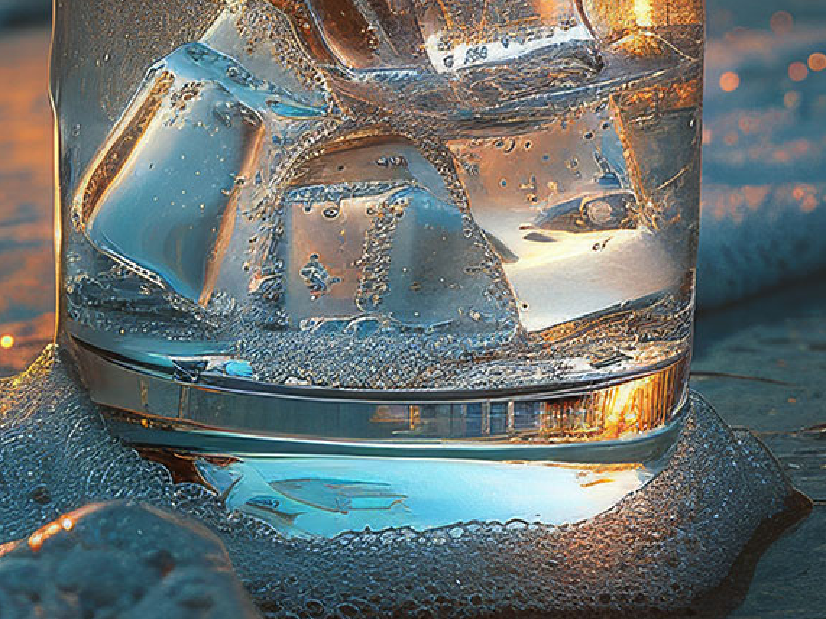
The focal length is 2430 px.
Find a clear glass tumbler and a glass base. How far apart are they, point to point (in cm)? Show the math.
Clear glass tumbler: at (381, 55), depth ≈ 31.0 cm
Glass base: at (394, 444), depth ≈ 29.9 cm
Offset across the image ≈ 4.8 cm
Depth offset = 31.0 − 29.9 = 1.1 cm
Total distance = √(offset across the image² + depth offset²) = √(4.8² + 1.1²) = 4.9 cm
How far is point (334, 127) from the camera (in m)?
0.311
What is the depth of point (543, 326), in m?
0.302
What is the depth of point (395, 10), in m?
0.307
